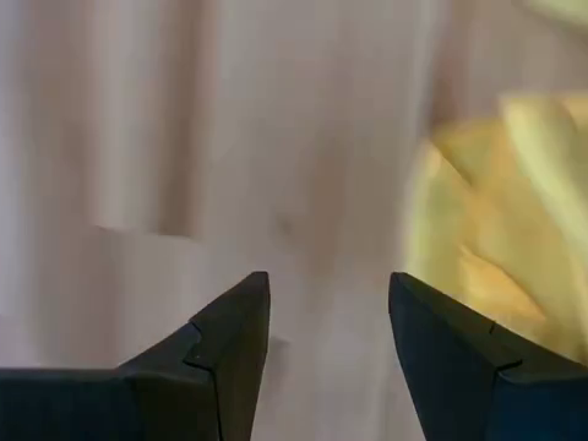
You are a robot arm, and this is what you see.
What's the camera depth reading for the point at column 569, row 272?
~5.9 in
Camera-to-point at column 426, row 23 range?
~5.8 in
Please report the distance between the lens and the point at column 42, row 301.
~7.0 in
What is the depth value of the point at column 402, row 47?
~5.9 in
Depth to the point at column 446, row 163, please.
~5.9 in
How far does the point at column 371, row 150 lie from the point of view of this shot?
~6.2 in
